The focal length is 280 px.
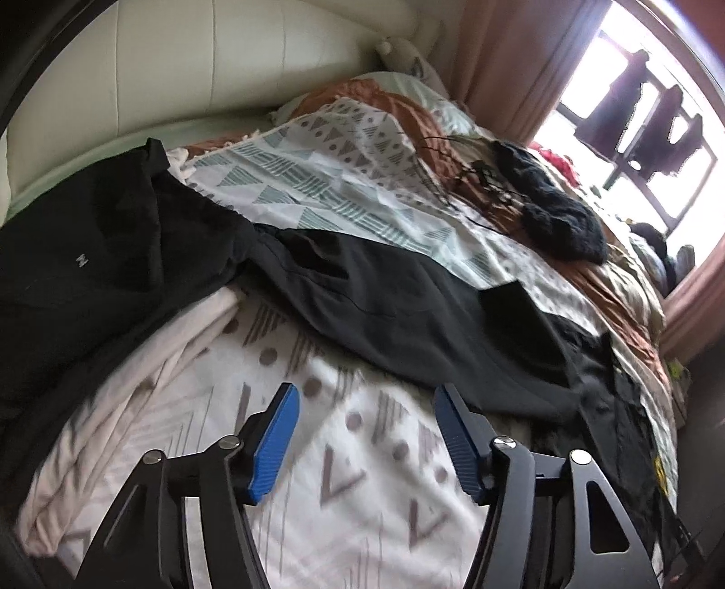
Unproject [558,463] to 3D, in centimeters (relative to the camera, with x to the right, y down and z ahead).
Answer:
(6.1, 4.7, 6.2)

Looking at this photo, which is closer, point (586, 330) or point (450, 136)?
point (586, 330)

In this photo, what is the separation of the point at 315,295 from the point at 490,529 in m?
0.212

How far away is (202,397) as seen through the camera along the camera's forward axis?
0.166 m

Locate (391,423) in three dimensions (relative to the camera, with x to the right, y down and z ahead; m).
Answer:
(0.021, 0.084, 0.201)

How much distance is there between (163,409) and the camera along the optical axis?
14.8cm

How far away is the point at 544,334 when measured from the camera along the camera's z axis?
11.88 inches

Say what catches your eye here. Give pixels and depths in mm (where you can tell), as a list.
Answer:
- patterned bedspread [345,476]: 163 mm
- cream headboard [204,59]

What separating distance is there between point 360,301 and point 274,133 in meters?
0.432

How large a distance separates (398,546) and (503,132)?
1.521 metres

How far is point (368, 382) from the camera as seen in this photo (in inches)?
8.47

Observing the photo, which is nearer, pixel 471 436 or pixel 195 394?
pixel 471 436

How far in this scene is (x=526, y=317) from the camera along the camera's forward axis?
314 millimetres

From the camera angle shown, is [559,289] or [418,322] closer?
[418,322]

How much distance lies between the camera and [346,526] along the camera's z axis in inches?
5.77

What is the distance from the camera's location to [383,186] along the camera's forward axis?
463mm

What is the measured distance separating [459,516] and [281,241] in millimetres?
300

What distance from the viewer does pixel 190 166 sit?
1.020 feet
